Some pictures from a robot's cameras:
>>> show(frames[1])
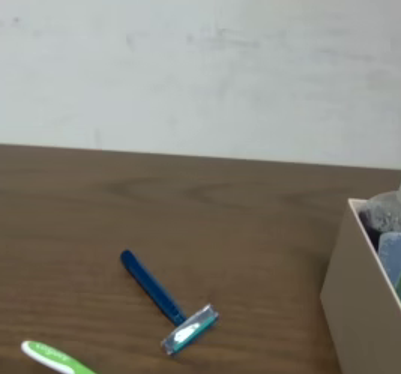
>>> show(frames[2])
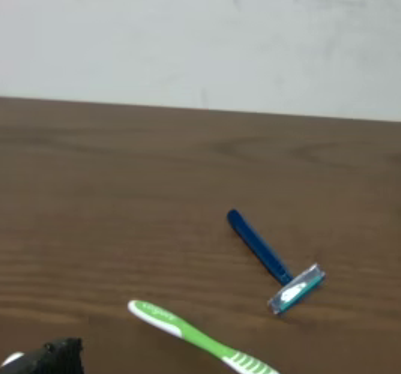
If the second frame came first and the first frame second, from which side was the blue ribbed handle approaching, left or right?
right
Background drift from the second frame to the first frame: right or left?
left
